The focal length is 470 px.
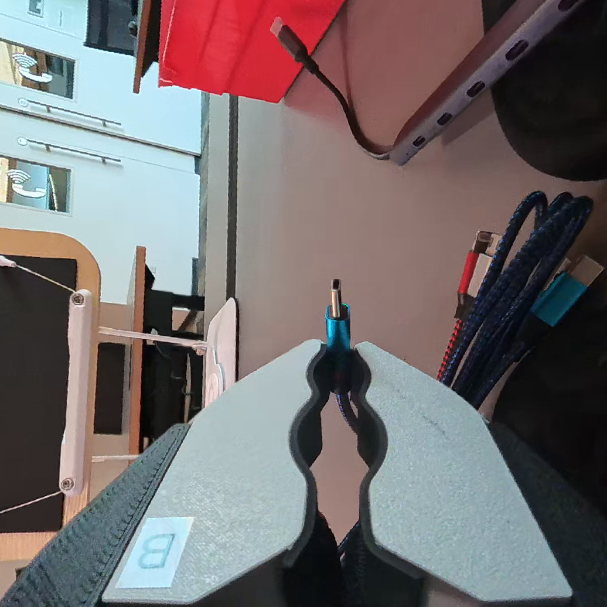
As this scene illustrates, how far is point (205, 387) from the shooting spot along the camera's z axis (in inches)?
27.28

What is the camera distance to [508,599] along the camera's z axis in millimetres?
55

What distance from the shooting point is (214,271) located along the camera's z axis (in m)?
0.704

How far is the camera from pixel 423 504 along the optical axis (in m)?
0.071
